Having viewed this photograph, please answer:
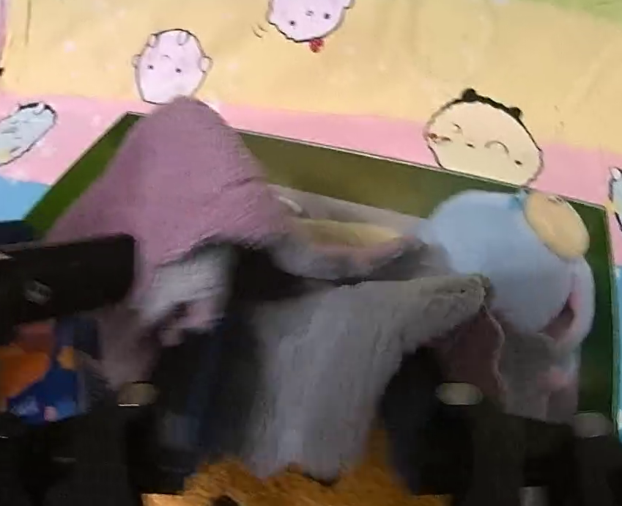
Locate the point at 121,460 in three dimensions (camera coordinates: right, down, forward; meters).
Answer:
(-0.031, 0.036, 0.066)

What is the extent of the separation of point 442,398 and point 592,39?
354 millimetres

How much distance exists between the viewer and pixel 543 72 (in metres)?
0.31

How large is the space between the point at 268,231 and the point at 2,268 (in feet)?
0.21

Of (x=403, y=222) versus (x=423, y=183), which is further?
(x=403, y=222)

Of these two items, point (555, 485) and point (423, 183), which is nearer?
point (555, 485)

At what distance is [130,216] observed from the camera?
0.405 ft

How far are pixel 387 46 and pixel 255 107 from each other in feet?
0.41

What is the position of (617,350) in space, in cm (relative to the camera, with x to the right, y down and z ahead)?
(11.4, 4.0, 13.8)

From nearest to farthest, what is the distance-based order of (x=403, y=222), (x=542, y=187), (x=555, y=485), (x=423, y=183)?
1. (x=555, y=485)
2. (x=423, y=183)
3. (x=403, y=222)
4. (x=542, y=187)

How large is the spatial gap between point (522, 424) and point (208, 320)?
7.1 cm

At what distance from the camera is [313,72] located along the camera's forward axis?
353 millimetres

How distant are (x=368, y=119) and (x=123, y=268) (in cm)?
28.0

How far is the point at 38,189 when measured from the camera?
32.6 centimetres

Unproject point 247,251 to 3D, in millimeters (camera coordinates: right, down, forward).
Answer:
(-15, 0, 106)

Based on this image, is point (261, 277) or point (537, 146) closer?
point (261, 277)

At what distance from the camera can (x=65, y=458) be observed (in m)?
0.07

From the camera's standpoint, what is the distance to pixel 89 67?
397mm

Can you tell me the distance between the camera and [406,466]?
83 millimetres

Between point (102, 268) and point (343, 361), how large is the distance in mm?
65

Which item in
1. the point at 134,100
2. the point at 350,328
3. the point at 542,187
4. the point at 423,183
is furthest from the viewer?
the point at 134,100

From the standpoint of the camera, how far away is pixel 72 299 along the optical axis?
10.3 centimetres

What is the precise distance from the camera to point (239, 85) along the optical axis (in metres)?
0.37
